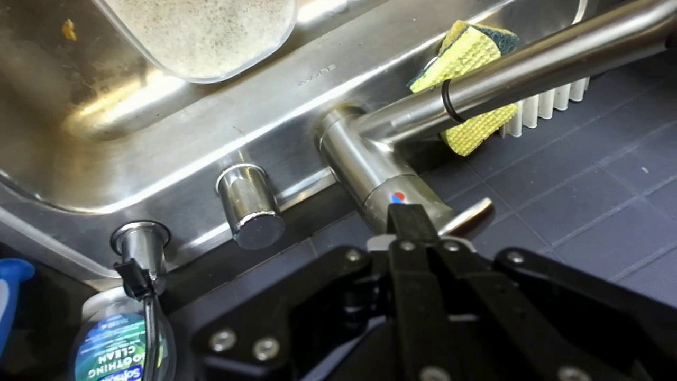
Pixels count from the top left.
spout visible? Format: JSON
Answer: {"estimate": true}
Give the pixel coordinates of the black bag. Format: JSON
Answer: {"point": null}
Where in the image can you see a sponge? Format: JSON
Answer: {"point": [460, 58]}
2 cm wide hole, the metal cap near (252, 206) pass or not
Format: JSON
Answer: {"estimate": false}
